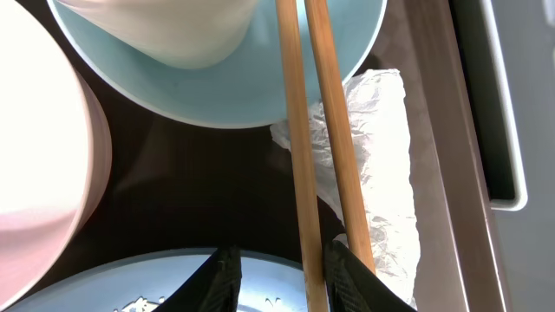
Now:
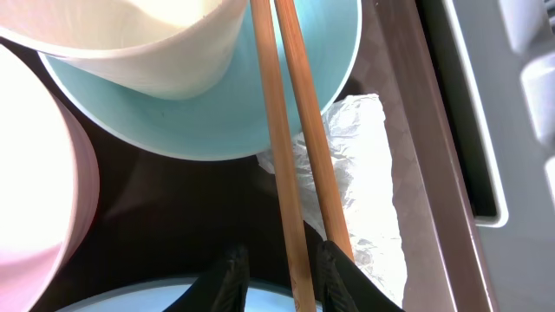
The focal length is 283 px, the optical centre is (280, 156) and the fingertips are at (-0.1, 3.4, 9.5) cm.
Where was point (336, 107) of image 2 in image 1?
[355, 81]
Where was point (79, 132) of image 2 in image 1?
[92, 100]
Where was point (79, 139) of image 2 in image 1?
[93, 108]
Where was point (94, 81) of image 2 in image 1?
[106, 39]
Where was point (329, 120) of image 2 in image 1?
[347, 94]
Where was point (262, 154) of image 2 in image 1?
[276, 128]
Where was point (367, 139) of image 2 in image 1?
[386, 116]
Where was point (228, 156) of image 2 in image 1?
[242, 125]
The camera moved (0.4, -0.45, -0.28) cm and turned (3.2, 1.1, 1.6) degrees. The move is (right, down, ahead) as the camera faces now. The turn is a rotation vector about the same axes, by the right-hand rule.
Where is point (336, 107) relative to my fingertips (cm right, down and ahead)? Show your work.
In image 1: (355, 81)
Lens distortion: small, but the shift is too small to rely on once the turn is undone
Depth by eye ≈ 12.9 cm
Right of the camera = (x - centre x) · depth / focal length = (336 - 280) · 12.9 / 283 = 2.6 cm
Down from the camera = (y - centre y) · depth / focal length = (107 - 156) · 12.9 / 283 = -2.2 cm
Offset = (right, down, depth) - fingertips = (2.6, -2.2, 12.9) - (-0.1, 3.4, 9.5) = (2.7, -5.6, 3.4) cm
Between the fingers? no
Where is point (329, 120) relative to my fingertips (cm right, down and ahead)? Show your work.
In image 1: (347, 94)
Lens distortion: small
With the camera's turn undone = (347, 94) rotated by (-3.2, -1.1, -1.6) degrees = (339, 109)
Disparity in y = 109 - 120 = -11 px
Pixels from centre = 109 - 156 = -47 px
Depth = (focal length · move down - pixels from centre · move ahead) / disparity = (283 · (-0.45) - (-47) · (-0.28)) / (-11) = (-127.35 - 13.16) / (-11) = -140.51 / (-11) = 12.8 cm
Right of the camera = (x - centre x) · depth / focal length = (329 - 280) · 12.8 / 283 = 2.2 cm
Down from the camera = (y - centre y) · depth / focal length = (120 - 156) · 12.8 / 283 = -1.6 cm
Offset = (right, down, depth) - fingertips = (2.2, -1.6, 12.8) - (-0.1, 3.4, 9.5) = (2.3, -5.0, 3.3) cm
Between the fingers? no
